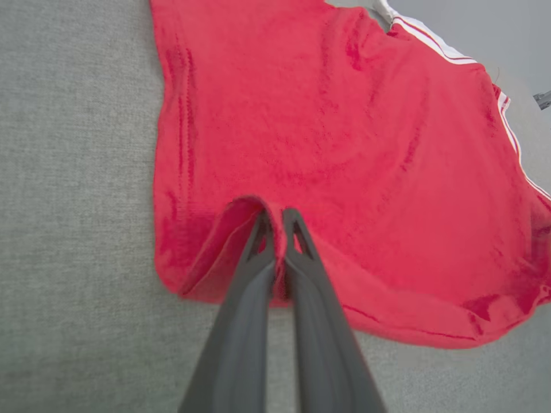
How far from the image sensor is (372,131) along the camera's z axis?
8.81 inches

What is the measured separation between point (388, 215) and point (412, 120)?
0.346ft

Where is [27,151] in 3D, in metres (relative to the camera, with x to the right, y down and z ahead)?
(-0.114, -0.025, 0.129)

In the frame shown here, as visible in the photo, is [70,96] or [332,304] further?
[70,96]

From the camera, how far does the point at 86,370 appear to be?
11.8 centimetres

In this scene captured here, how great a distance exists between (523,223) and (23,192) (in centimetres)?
40.2

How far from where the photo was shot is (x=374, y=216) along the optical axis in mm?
199

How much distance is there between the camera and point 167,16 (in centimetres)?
17.4

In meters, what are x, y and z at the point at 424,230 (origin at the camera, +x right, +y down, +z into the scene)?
(0.118, 0.019, 0.219)

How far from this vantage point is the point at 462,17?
0.625 meters

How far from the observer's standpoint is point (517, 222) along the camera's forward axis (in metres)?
0.277

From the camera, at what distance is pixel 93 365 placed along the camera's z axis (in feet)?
0.393

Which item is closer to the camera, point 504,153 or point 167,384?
point 167,384

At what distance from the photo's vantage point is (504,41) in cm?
68.9

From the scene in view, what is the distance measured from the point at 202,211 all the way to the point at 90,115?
7.5cm

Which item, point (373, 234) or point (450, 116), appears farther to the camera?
point (450, 116)

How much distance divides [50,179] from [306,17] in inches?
8.83

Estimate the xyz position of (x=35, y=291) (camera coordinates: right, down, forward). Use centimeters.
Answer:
(-9.9, 3.5, 11.8)

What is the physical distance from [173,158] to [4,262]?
0.272 ft

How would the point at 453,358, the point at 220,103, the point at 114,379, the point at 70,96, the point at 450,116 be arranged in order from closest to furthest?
the point at 114,379 < the point at 70,96 < the point at 220,103 < the point at 453,358 < the point at 450,116

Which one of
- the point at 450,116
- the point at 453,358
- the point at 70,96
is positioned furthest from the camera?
the point at 450,116

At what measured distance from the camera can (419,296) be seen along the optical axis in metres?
0.196

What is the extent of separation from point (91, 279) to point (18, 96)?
0.096 metres
